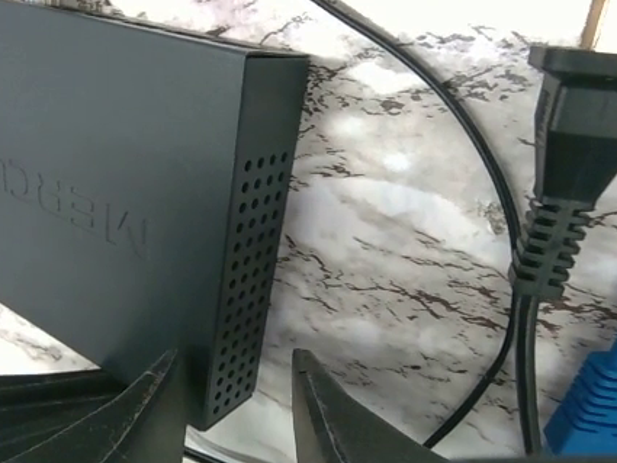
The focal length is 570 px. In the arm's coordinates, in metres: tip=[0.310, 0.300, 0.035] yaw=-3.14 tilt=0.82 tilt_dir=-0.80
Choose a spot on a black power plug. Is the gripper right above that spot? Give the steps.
Black power plug: pixel (578, 126)
Going straight down, the gripper lands at: (239, 362)
Error right in the picture ≈ 0.072 m
Error up in the picture ≈ 0.062 m
Picture right, in the arm's axes = (cos(yaw), sin(yaw)) = (cos(-3.14), sin(-3.14)) = (-1.000, -0.002)
Picture up, in the arm's axes = (-sin(yaw), cos(yaw)) = (0.002, -1.000)
Move = error right × picture right + error up × picture up = 0.072 × (-1.000, -0.002) + 0.062 × (0.002, -1.000) = (-0.072, -0.062) m
New position = tip + move = (0.310, 0.300) + (-0.072, -0.062) = (0.238, 0.238) m
Distance to move = √((-0.072)² + (-0.062)²) = 0.095 m
Lined up (within 0.02 m)? 0.095 ≥ 0.02, so no
